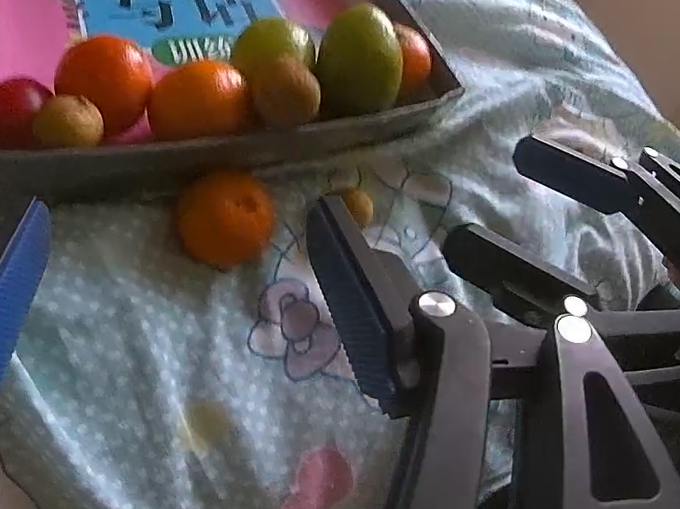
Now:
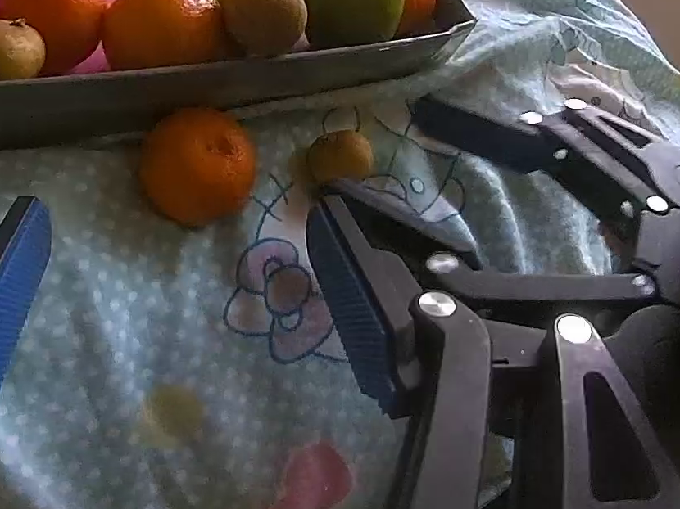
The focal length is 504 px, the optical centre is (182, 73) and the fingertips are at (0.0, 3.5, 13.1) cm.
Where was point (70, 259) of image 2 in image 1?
[122, 296]
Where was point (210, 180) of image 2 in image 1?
[235, 230]
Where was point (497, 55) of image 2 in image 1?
[485, 116]
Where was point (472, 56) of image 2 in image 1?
[461, 119]
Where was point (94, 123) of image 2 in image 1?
[140, 183]
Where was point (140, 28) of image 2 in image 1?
[181, 105]
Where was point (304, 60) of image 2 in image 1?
[316, 130]
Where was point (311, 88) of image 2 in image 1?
[321, 152]
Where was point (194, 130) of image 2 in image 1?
[224, 189]
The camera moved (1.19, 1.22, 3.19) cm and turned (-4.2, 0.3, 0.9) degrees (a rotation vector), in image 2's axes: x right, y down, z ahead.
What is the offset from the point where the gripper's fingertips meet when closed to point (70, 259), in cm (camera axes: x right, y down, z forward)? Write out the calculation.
Match in image 1: (122, 296)
Lens distortion: large, but it has little effect on this depth
Corrected for the turn = (122, 296) rotated by (4.2, -0.3, -0.9) degrees = (124, 254)
Parallax in x = 124 - 70 = 54 px
Pixels from centre = 124 - 182 = -58 px
Depth = (focal length · move right - pixels from centre · move ahead) / parallax = (504 · 1.19 - (-58) · 3.19) / 54 = (599.76 - (-185.02)) / 54 = 784.78 / 54 = 14.5 cm
Right of the camera ≈ -3.5 cm
Down from the camera ≈ 5.7 cm
From the fingertips = (right, down, depth) - fingertips = (-3.5, 5.7, 14.5) - (0.0, 3.5, 13.1) = (-3.5, 2.2, 1.4) cm
Between the fingers? no
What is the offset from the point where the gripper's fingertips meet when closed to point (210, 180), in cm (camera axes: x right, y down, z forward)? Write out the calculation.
Match in image 1: (235, 230)
Lens distortion: too large to triangulate
Depth by eye ≈ 15.0 cm
Right of the camera = (x - centre x) · depth / focal length = (210 - 182) · 15.0 / 504 = 0.8 cm
Down from the camera = (y - centre y) · depth / focal length = (180 - 73) · 15.0 / 504 = 3.2 cm
From the fingertips = (right, down, depth) - fingertips = (0.8, 3.2, 15.0) - (0.0, 3.5, 13.1) = (0.8, -0.3, 1.9) cm
Between the fingers? no
